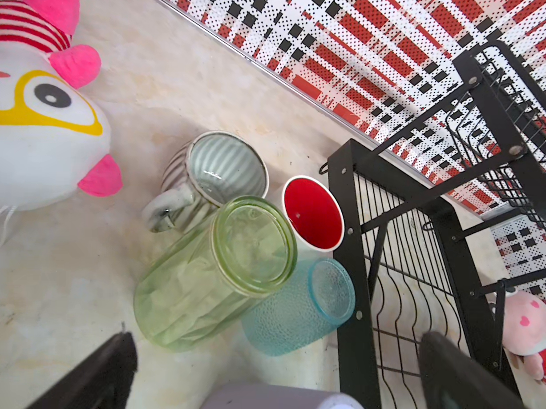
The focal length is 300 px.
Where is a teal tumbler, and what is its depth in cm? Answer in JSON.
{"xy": [313, 303], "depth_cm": 24.7}
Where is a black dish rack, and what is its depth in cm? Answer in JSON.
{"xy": [405, 255], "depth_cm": 49.5}
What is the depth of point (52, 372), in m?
0.206
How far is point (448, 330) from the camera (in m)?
0.451
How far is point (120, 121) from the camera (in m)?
0.328
